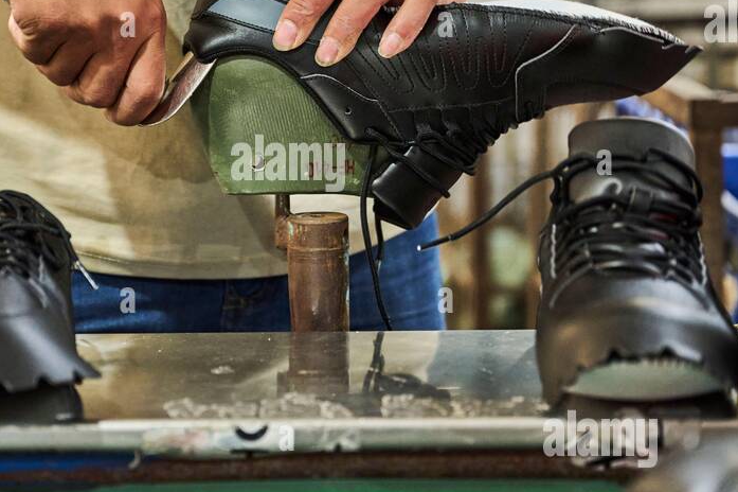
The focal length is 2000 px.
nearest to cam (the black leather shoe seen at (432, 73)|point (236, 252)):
The black leather shoe seen at (432, 73)
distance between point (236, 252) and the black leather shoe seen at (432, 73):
1 ft
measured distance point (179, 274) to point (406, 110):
1 ft
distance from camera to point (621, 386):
3 ft
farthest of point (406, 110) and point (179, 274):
Point (179, 274)
